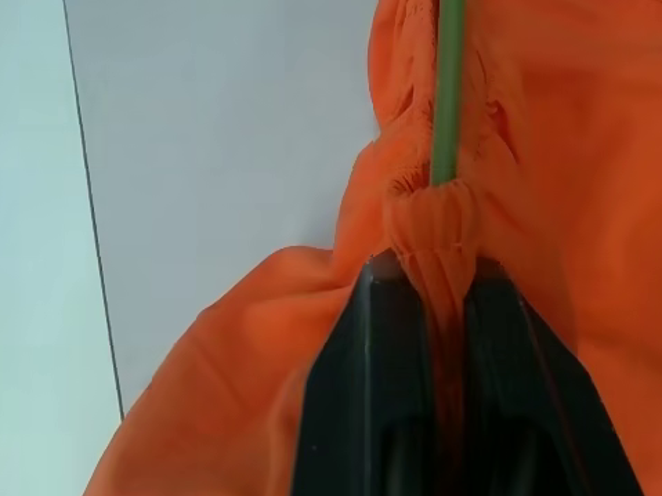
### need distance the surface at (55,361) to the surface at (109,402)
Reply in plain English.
Looks like 4.4 cm.

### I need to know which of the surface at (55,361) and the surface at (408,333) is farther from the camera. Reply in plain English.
That's the surface at (55,361).

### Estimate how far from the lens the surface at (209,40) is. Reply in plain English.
That's 30.3 cm.

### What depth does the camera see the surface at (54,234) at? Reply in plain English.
32.2 cm, roughly.

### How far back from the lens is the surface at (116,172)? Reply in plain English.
Close to 31.0 cm.

